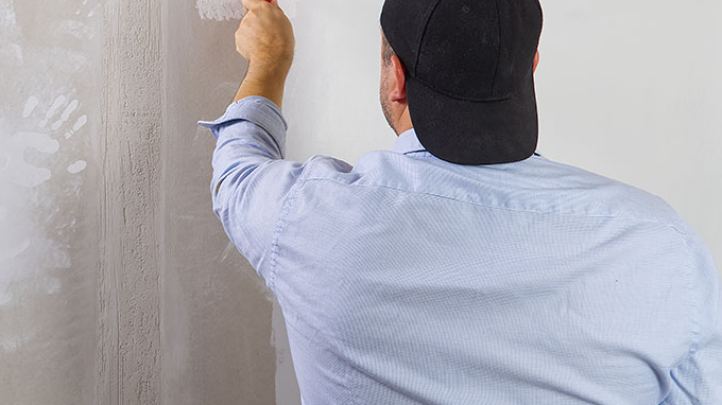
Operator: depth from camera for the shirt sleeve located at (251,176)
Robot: approx. 3.8 feet
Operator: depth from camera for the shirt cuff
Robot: approx. 4.2 feet
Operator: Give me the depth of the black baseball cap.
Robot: approx. 3.4 feet
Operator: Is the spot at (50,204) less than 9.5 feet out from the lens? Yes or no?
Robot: yes
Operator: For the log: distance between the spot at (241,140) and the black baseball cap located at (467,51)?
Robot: approx. 1.1 feet
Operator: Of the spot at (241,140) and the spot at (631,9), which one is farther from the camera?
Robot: the spot at (631,9)
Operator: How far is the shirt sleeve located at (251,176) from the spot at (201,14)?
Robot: approx. 1.2 feet
